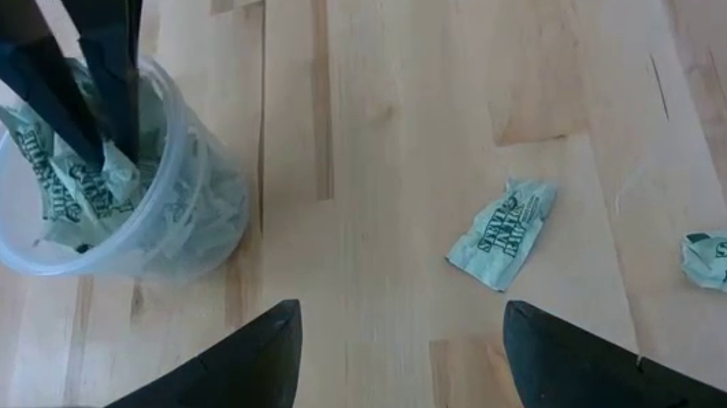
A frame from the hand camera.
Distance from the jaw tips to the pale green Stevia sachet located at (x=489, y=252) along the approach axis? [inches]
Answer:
3.8 in
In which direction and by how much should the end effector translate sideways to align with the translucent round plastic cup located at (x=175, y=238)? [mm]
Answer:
left: 94 mm
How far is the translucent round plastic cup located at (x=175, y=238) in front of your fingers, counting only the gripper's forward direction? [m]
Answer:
0.088 m
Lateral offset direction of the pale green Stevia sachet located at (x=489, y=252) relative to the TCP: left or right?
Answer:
right
